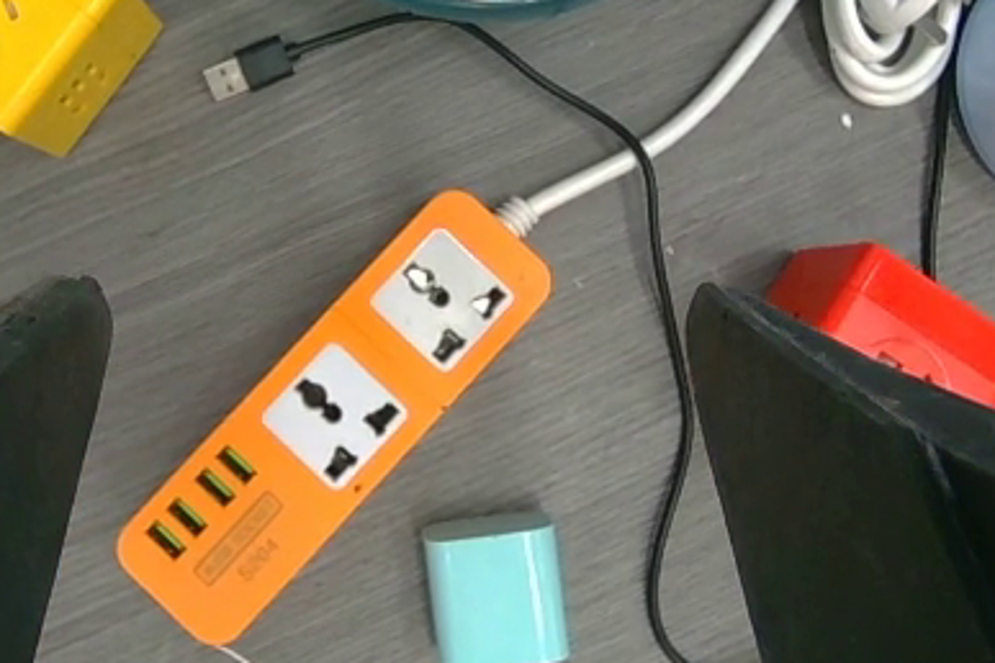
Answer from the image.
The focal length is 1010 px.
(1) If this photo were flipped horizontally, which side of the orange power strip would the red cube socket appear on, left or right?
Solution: Left.
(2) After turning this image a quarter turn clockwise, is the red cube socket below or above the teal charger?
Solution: Below.
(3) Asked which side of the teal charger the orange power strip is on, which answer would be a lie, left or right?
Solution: Right.
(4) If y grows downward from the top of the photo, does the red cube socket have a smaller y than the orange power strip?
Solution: Yes.
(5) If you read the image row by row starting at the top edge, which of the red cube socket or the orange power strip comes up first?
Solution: The red cube socket.
